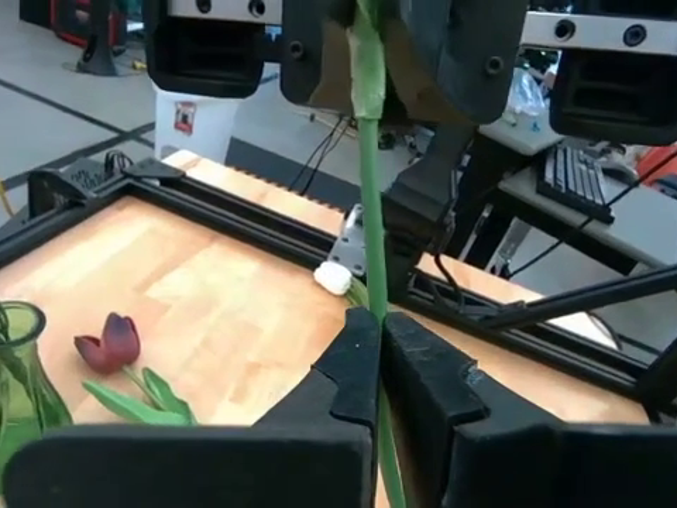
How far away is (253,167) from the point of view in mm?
2569

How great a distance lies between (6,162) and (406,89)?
2.543 meters

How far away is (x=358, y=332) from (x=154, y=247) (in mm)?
498

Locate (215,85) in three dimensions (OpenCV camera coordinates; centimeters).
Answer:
(-4.6, -6.3, 17.1)

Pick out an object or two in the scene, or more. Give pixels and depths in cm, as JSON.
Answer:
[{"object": "vase", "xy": [7, 381], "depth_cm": 25.9}]

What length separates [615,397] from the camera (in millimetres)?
568

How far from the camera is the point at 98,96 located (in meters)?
2.976

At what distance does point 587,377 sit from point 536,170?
56.8 centimetres

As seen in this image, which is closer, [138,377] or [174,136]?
[138,377]

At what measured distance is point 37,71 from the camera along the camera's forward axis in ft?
9.843

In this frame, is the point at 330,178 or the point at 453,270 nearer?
the point at 453,270

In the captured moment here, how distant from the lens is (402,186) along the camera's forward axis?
516 mm

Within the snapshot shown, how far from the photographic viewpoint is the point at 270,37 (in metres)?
0.157

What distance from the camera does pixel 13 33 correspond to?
3401mm

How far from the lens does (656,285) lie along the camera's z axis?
0.499 m

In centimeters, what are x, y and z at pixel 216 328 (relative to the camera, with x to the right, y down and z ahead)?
(-12.4, 7.5, 46.3)

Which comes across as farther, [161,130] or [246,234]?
[161,130]

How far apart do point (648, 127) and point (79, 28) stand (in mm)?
4252
